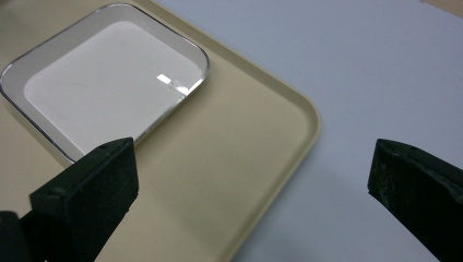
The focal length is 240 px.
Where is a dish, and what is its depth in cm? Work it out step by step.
Location: (103, 82)
Endpoints: (41, 133), (160, 23)
Size in pixels = √((160 − 41)² + (133 − 23)²) = 162 px
True size ≈ 16.5 cm
Depth = focal length × true size / size in pixels = 240 × 16.5 / 162 = 24.4 cm
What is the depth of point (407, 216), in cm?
7.5
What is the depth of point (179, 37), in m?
0.263
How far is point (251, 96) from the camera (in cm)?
23.2
